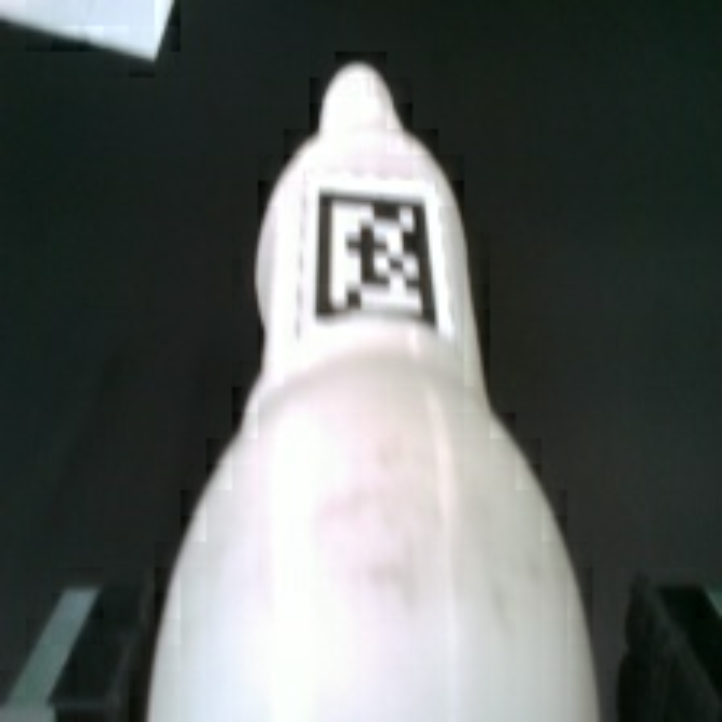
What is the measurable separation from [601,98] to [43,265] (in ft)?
0.580

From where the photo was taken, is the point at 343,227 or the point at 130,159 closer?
the point at 343,227

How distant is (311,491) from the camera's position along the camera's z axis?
6.2 cm

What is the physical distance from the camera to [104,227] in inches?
5.34

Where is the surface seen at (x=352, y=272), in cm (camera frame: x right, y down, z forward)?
(-0.2, -0.8, 8.7)

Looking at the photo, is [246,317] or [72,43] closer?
[246,317]

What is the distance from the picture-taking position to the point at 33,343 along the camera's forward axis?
0.122m

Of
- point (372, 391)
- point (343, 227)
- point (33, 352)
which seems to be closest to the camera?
point (372, 391)

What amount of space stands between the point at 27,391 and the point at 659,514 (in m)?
0.152

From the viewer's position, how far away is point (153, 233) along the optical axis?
5.38 inches

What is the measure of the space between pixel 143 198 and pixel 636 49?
177 millimetres

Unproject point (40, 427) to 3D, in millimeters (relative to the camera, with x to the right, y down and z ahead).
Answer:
(-73, 9, 115)

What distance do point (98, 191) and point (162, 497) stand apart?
58mm

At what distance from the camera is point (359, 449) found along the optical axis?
0.211 feet

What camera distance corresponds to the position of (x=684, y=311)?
0.495ft

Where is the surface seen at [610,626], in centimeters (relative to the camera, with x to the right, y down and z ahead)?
(5.5, 3.4, 11.5)

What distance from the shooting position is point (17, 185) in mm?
137

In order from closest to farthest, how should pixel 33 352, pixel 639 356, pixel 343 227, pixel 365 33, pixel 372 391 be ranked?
pixel 372 391
pixel 343 227
pixel 33 352
pixel 639 356
pixel 365 33

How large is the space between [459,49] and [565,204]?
1.95 inches

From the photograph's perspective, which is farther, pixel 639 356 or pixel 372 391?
pixel 639 356

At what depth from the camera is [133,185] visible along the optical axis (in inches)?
5.58

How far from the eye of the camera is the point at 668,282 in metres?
0.154

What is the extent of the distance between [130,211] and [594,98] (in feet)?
0.502
